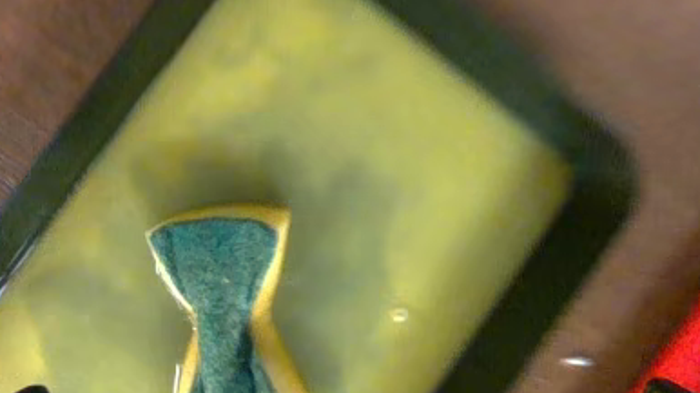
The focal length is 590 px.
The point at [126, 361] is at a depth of 238 millimetres.
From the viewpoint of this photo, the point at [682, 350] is 277 millimetres away.
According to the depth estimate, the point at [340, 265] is 251 millimetres from the camera.
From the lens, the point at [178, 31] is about 230 millimetres away.
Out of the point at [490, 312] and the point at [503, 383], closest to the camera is the point at [503, 383].
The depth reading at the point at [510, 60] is 226 millimetres.
